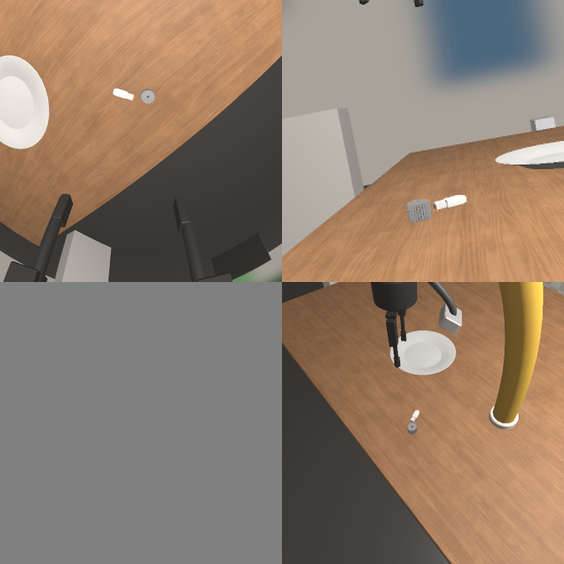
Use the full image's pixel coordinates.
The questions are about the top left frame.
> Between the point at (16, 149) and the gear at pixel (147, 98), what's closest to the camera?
Should be the gear at pixel (147, 98).
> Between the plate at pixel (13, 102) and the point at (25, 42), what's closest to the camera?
Should be the point at (25, 42).
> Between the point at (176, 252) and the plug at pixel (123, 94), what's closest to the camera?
Should be the plug at pixel (123, 94).
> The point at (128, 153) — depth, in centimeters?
Estimated at 42.9 centimeters.
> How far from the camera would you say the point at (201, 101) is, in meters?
That's 0.370 meters.
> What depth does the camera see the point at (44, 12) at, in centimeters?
It's roughly 25.8 centimeters from the lens.
